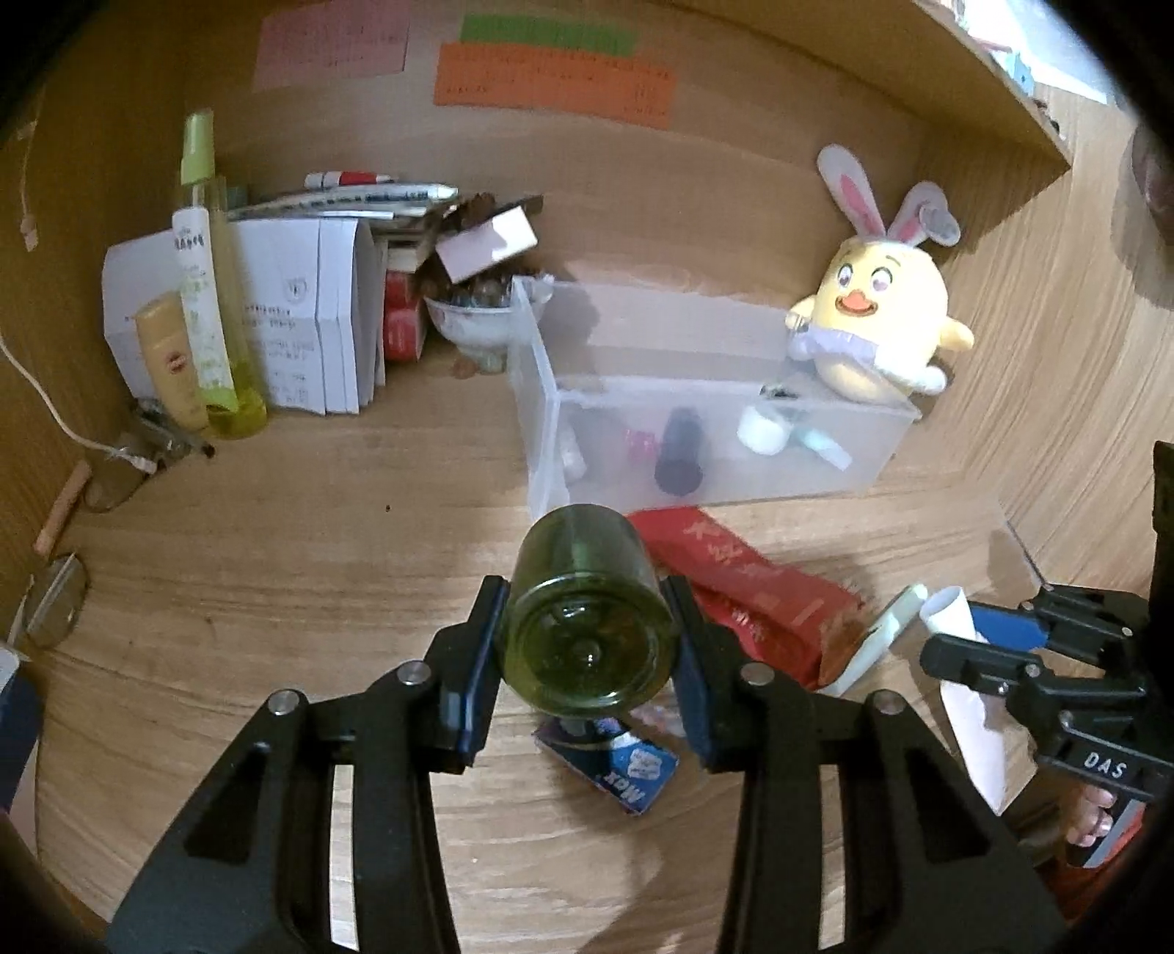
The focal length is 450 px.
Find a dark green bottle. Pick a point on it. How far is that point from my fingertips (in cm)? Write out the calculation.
Where the fingertips would meet: pixel (586, 592), depth ≈ 13.1 cm
Dark green bottle: pixel (588, 634), depth ≈ 9.3 cm
Ahead = object depth − fingertip depth = 9.3 − 13.1 = -3.8 cm
Right of the fingertips ≈ 0.1 cm
Down from the fingertips ≈ 0.0 cm
Straight-line distance = √(ahead² + right² + down²) = √((-3.8)² + 0.1² + 0.0²) = 3.8 cm
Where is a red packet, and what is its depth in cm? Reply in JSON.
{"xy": [784, 614], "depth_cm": 16.0}
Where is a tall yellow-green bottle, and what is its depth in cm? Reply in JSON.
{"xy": [230, 369], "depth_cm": 21.2}
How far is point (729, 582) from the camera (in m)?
0.188
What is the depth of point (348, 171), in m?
0.285
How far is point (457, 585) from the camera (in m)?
0.193
